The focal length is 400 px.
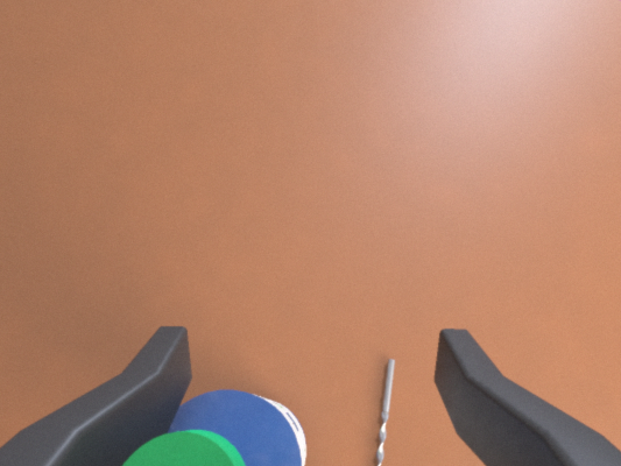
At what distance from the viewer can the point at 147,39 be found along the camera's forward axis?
37.3 cm

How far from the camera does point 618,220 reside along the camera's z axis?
11.61 inches

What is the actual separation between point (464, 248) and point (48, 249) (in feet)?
0.969

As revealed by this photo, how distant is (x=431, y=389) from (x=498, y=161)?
184 millimetres

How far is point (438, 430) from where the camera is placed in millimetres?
238

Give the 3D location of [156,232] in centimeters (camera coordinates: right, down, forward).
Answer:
(-11.1, 0.0, 29.3)

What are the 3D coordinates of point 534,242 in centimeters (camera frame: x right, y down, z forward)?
(16.1, 0.7, 28.8)

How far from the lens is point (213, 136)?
32.8 cm

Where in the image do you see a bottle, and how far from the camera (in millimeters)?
(214, 458), 93 millimeters

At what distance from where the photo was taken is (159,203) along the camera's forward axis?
0.994ft

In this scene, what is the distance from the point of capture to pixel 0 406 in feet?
0.807

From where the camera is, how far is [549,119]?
334mm

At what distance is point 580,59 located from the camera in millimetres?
361
